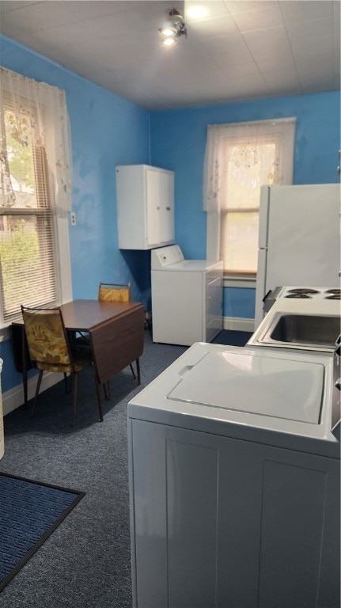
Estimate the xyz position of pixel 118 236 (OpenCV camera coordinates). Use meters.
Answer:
(-0.56, -0.72, 4.35)

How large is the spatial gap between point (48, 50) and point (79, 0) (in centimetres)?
82

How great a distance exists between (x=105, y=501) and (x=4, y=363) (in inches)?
53.3

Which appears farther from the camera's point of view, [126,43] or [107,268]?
[107,268]

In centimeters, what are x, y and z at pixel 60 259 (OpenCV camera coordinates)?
(-91, -37, 339)

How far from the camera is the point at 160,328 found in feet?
14.5

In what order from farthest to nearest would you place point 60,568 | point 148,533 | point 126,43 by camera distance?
point 126,43
point 60,568
point 148,533

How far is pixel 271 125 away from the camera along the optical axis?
168 inches

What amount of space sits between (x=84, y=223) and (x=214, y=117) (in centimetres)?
201

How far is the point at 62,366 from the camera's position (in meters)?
2.76

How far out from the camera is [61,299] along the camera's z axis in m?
3.45

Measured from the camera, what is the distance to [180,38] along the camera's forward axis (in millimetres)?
2744

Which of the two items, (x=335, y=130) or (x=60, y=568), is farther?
(x=335, y=130)

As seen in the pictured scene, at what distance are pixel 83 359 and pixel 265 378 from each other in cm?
191

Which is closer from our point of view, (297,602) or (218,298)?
(297,602)

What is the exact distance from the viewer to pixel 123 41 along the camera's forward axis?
2.78 meters

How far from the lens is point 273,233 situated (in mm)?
3391

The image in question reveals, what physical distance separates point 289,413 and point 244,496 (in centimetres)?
22

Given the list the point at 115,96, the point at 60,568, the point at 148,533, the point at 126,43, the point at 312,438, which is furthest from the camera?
the point at 115,96

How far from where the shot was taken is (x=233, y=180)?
14.9 feet

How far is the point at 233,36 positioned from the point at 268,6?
0.42 metres

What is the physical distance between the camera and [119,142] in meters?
4.22

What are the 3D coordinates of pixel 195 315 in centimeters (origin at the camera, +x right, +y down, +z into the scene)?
(25, 12, 422)
